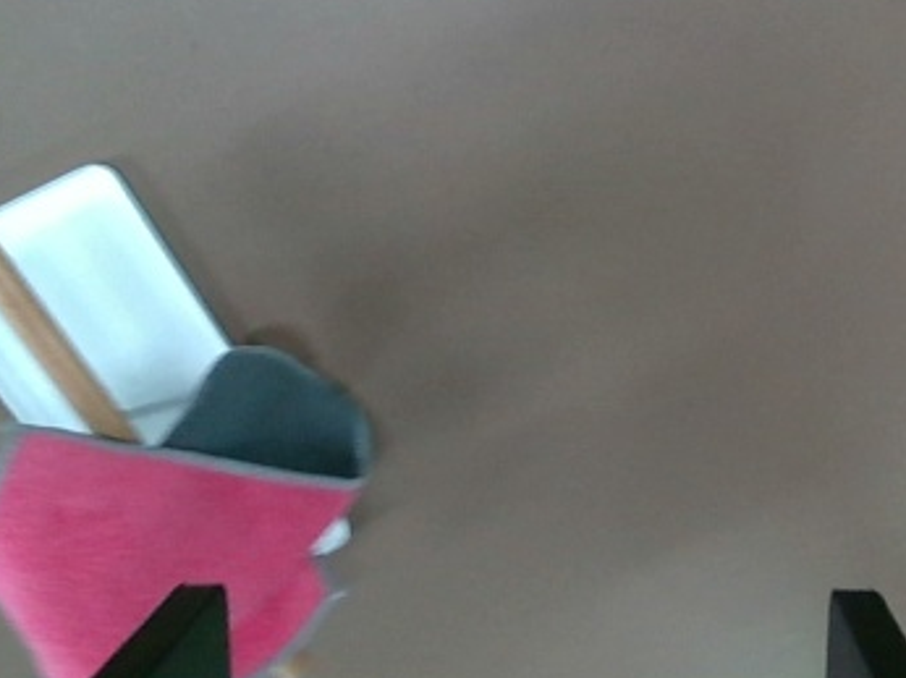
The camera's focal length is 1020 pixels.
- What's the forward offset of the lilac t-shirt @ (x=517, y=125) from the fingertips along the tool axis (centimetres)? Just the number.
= can't see any lilac t-shirt
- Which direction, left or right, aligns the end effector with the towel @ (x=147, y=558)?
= left
